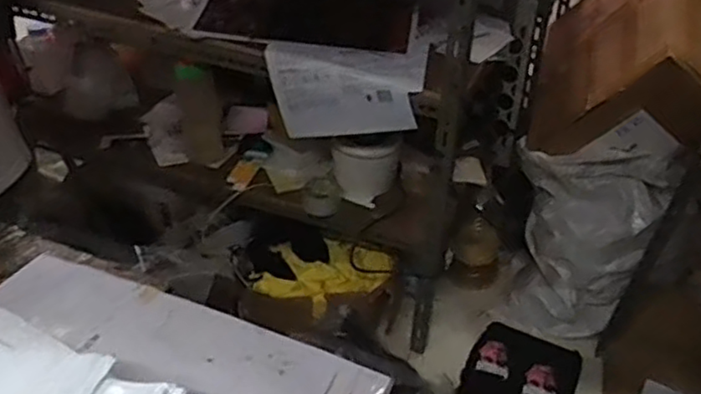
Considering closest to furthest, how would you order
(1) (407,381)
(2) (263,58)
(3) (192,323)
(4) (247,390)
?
(4) (247,390)
(3) (192,323)
(2) (263,58)
(1) (407,381)

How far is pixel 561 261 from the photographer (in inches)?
67.25

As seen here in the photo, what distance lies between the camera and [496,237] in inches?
74.94

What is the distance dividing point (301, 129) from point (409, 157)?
0.319 metres

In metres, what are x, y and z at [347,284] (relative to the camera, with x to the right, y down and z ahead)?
(-0.004, 0.229, 1.746)

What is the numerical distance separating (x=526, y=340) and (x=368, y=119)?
2.196 ft

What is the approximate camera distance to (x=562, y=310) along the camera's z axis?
176.1 centimetres

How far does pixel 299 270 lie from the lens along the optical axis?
1.750 m

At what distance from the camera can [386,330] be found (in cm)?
173.4

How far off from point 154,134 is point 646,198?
1.269 metres

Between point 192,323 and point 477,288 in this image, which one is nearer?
point 192,323

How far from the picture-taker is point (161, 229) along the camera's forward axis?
2057 mm

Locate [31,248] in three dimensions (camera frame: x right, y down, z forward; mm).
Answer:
(-392, 64, 884)

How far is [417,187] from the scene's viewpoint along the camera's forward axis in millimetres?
1689

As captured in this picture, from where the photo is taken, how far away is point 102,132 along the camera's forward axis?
6.076 ft

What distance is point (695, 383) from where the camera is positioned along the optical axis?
1.777m

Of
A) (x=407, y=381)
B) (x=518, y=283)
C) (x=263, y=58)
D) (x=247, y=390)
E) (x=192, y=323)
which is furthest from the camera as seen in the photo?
(x=518, y=283)

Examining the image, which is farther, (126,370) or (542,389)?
(542,389)

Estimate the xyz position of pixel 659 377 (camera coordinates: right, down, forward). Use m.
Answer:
(0.878, 0.515, 1.802)

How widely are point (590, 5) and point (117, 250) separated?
4.964 ft

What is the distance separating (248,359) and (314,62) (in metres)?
0.806

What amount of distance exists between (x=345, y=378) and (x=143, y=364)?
0.210 metres

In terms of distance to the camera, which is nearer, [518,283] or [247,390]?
[247,390]
